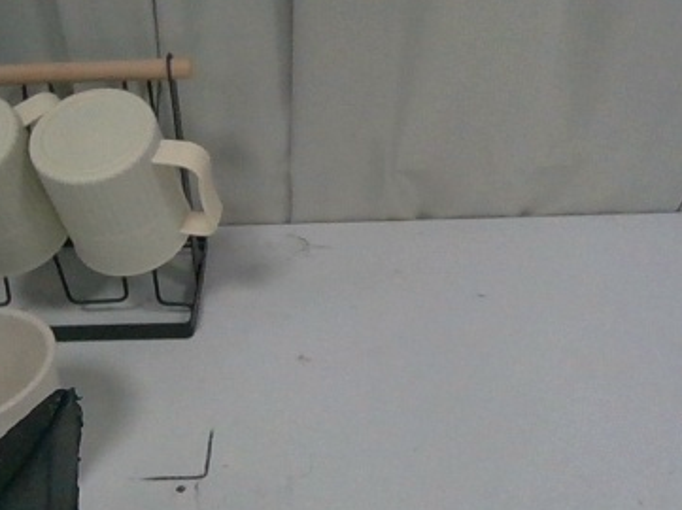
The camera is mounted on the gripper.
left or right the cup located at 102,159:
left
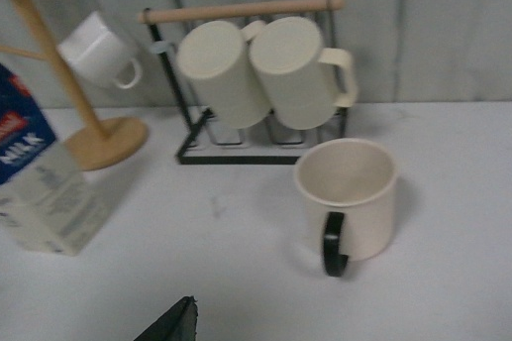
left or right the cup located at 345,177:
right
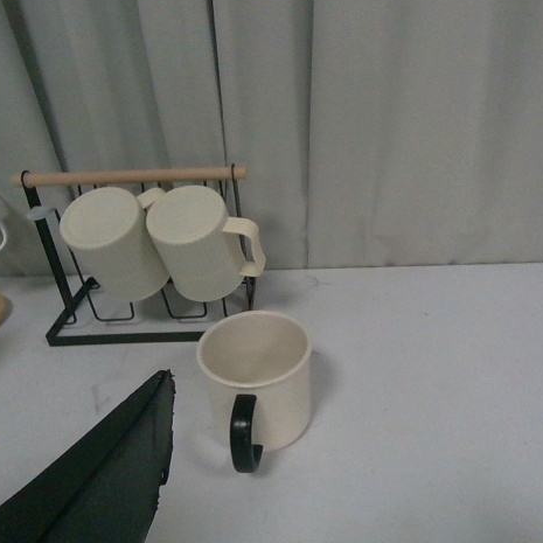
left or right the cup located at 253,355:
left
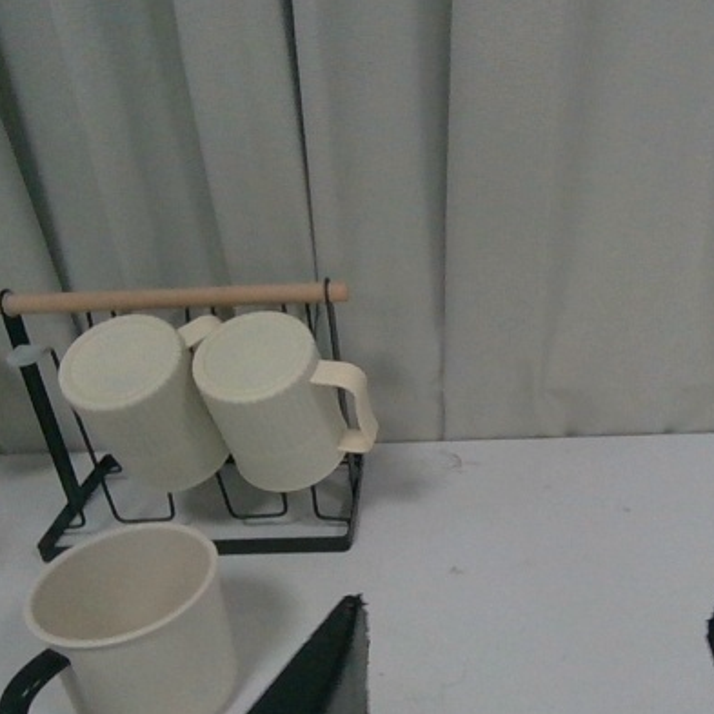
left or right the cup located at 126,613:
left
